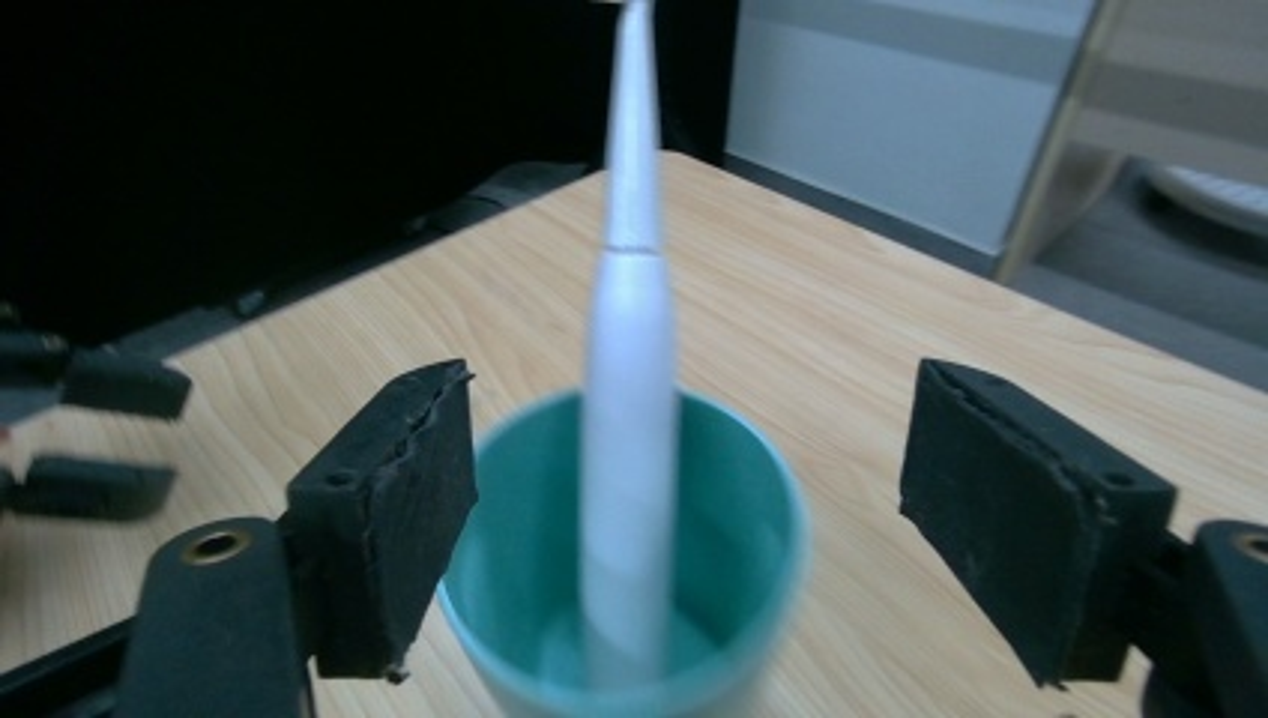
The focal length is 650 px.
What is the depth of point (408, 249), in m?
1.58
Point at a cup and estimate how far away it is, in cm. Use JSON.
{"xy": [743, 537], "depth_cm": 18.7}
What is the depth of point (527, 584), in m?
0.20
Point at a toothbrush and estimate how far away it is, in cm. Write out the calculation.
Position in the image: (632, 393)
Edges: (590, 345), (674, 345)
Size in the image = 674 - 590 = 84 px
True size ~ 2.0 cm
Distance = focal length * true size / size in the image = 650 * 2.0 / 84 = 15.5 cm
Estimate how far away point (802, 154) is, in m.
1.55
